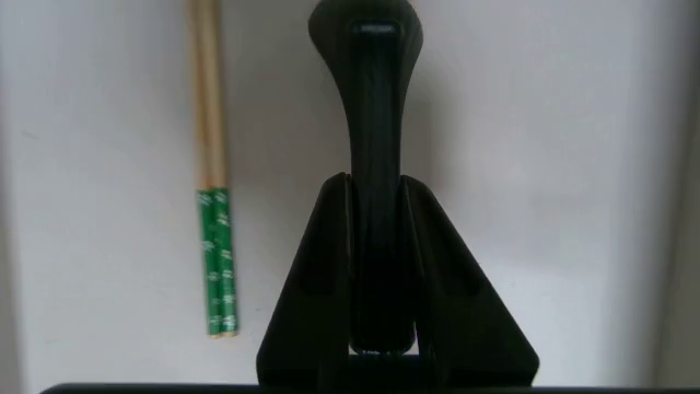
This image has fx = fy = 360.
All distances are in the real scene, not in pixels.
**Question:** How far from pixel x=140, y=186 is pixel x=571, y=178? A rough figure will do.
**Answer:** 0.22 meters

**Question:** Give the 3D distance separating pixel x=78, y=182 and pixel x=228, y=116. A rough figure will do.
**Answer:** 0.09 meters

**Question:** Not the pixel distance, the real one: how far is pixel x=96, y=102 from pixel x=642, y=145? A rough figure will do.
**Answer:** 0.27 meters

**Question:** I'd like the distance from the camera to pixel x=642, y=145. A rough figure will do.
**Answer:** 0.17 meters

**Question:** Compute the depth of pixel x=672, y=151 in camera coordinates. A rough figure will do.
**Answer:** 0.17 meters

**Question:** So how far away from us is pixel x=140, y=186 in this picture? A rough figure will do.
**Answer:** 0.19 meters

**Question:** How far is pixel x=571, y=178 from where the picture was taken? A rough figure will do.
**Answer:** 0.18 meters

